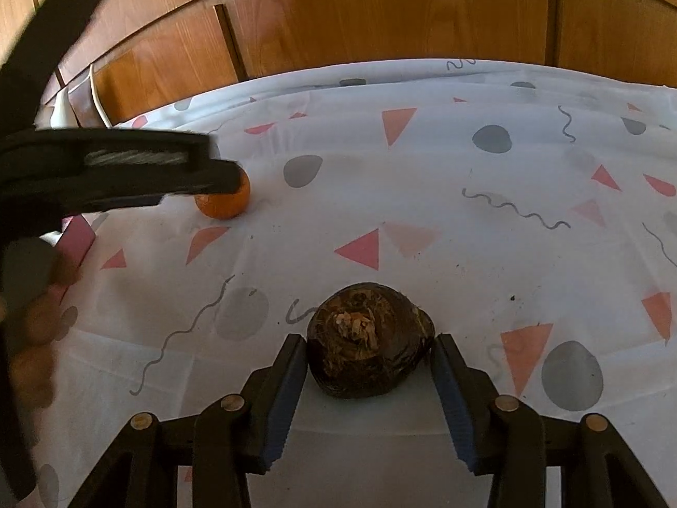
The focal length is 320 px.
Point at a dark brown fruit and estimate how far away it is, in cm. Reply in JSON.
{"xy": [368, 335], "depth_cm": 10.2}
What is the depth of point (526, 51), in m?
0.283
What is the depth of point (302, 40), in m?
0.305
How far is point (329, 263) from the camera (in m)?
0.160
